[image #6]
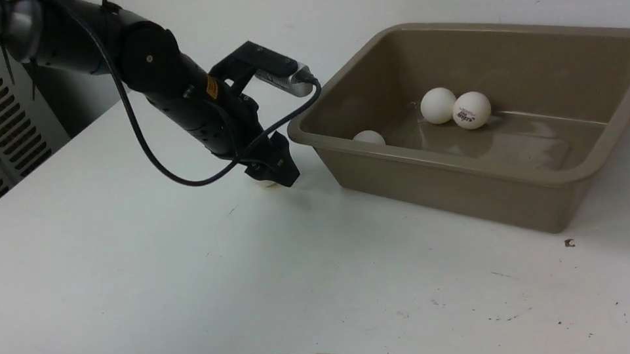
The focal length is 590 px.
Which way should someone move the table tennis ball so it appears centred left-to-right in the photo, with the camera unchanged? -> left
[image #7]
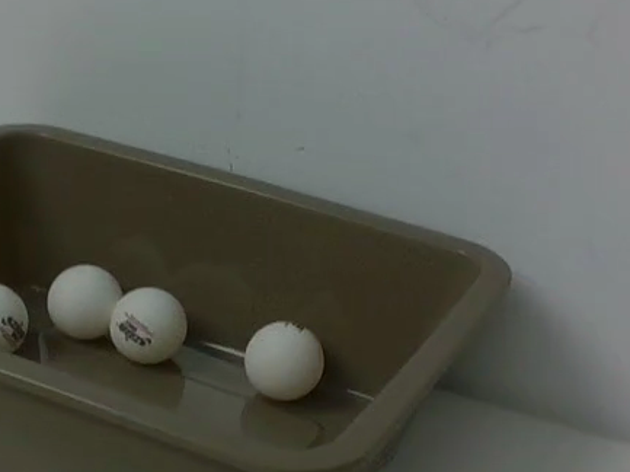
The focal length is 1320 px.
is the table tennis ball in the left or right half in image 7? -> left
